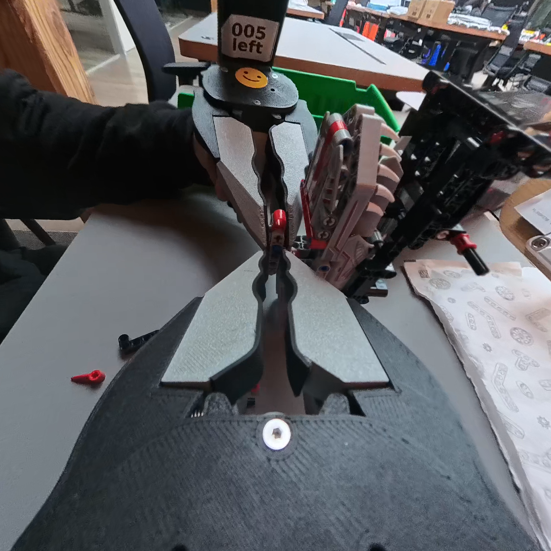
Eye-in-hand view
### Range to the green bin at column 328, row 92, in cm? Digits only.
42.3

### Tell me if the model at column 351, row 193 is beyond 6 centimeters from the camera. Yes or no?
Yes.

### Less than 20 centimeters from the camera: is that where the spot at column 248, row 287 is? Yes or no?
Yes.

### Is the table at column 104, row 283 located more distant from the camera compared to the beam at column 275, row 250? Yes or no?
Yes.

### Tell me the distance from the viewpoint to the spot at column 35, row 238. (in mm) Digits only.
1006

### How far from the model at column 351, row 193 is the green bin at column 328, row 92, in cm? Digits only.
45.3

